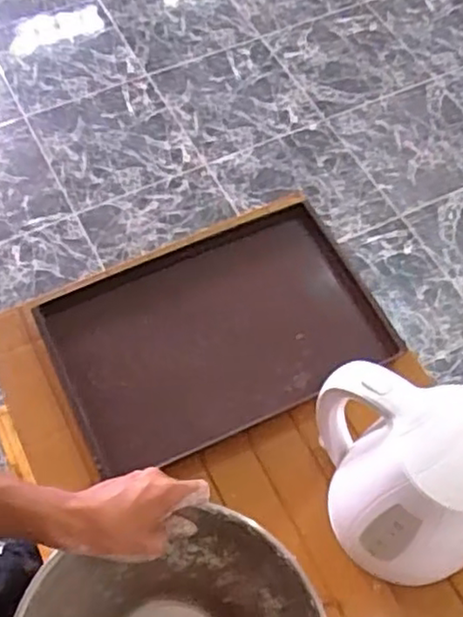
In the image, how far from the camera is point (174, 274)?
2.677ft

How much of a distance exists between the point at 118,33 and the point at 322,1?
0.676 meters

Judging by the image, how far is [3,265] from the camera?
1.698m

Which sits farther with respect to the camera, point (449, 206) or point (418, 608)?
point (449, 206)

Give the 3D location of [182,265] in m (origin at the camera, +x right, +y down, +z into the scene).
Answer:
(-0.060, -0.052, 0.823)

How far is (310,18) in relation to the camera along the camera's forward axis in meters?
2.198

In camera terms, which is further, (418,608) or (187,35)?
(187,35)

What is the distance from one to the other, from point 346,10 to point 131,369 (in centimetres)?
186.4

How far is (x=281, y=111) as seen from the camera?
2.003 m

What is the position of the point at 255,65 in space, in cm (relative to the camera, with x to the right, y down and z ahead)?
(7.0, -73.2, 207.1)

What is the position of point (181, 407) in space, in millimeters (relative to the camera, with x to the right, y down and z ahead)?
(-56, 112, 751)

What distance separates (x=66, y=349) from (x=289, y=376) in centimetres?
25.7

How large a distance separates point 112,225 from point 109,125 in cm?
34.3

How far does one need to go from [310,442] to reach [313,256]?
232mm

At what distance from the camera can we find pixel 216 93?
201.7 centimetres

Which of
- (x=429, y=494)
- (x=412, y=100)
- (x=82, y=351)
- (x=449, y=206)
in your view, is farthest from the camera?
(x=412, y=100)

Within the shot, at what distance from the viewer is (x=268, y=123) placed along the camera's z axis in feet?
6.463

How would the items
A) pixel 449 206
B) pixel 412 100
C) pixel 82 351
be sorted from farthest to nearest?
1. pixel 412 100
2. pixel 449 206
3. pixel 82 351

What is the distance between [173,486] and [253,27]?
6.114ft

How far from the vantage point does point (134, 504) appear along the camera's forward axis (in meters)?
0.551

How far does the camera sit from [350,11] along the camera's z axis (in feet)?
7.325

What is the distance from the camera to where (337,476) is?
0.688 metres

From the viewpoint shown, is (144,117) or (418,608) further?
(144,117)
